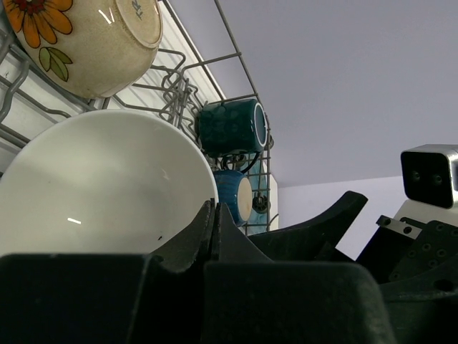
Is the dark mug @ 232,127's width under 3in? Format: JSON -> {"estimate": false}
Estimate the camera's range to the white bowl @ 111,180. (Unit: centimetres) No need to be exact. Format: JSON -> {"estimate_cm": 20}
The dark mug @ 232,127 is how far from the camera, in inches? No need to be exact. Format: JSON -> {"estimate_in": 16}
